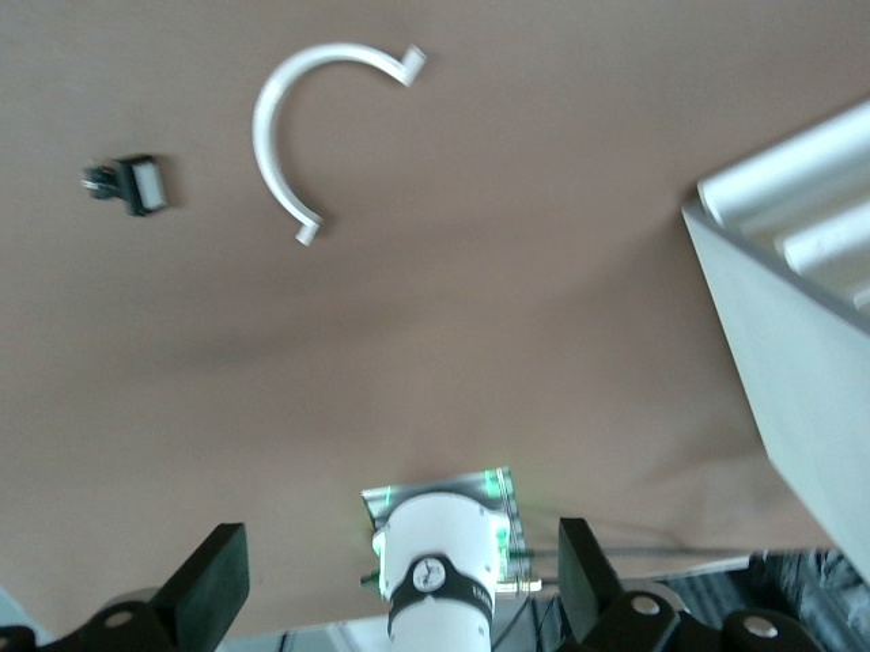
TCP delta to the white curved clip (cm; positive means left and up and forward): 2.0, 25.1, 28.8
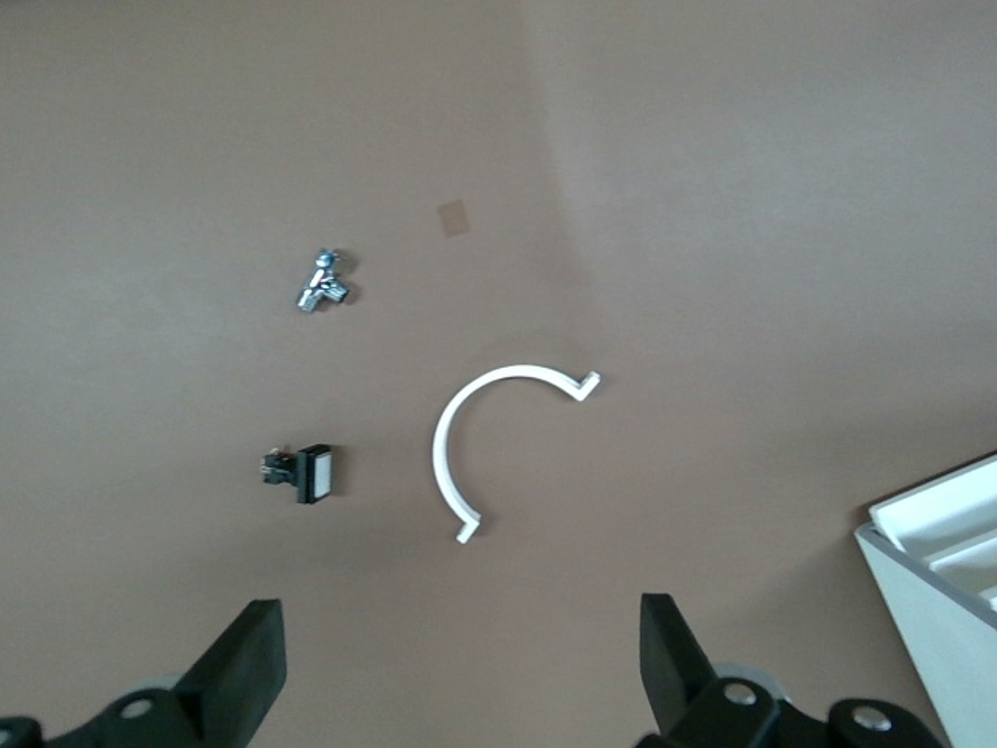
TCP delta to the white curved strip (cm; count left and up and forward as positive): -7.8, 2.1, 37.5
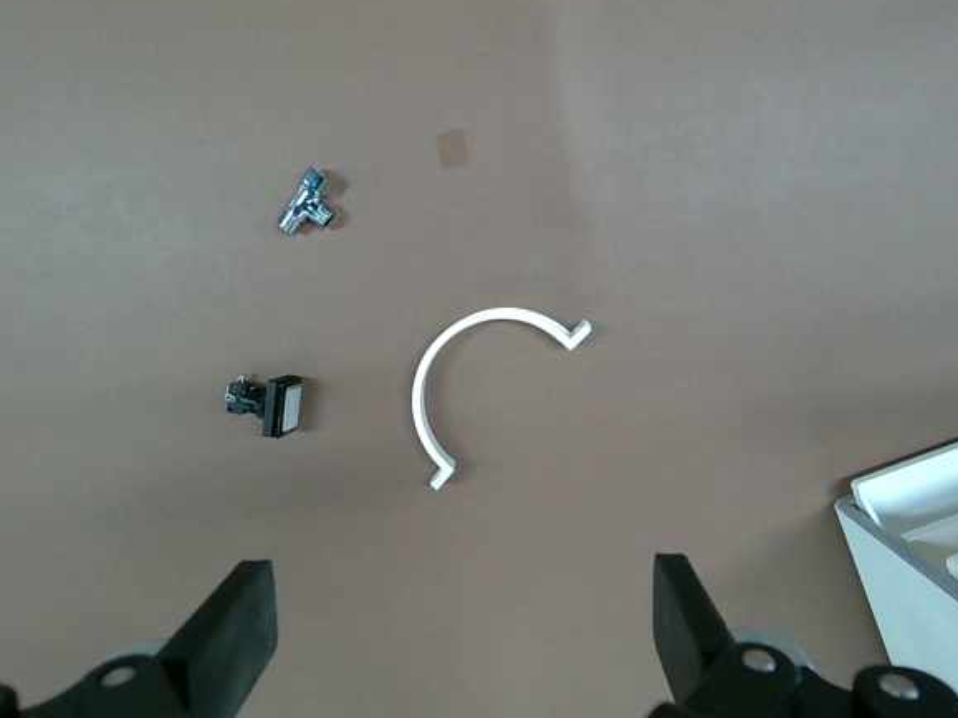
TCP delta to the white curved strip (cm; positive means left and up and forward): -6.4, 1.9, 38.9
